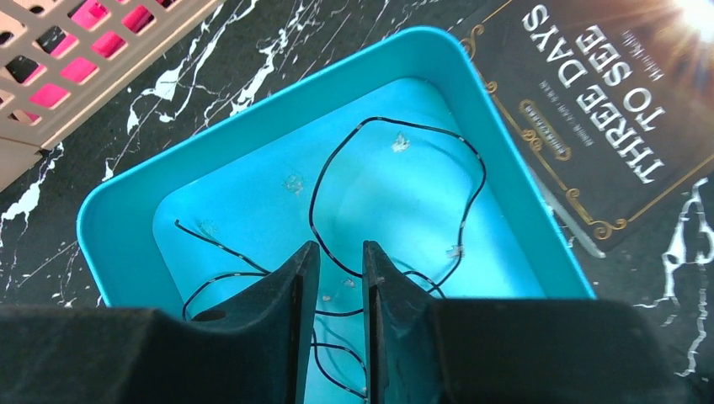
1. Going sideways, which direction moves the gripper toward the teal rounded-corner plastic tray at (118, 227): right or left?
left
2. Is a 180 millimeters forward movement of the gripper going to undershoot the dark gold-framed book at (606, 109) with the fingertips?
no
3. which direction does the dark gold-framed book at (606, 109) need to be dragged to reach the teal rounded-corner plastic tray at (118, 227), right or left?
left
4. In the image, going from the dark gold-framed book at (606, 109) to the teal rounded-corner plastic tray at (118, 227), is the direction up or down?
down
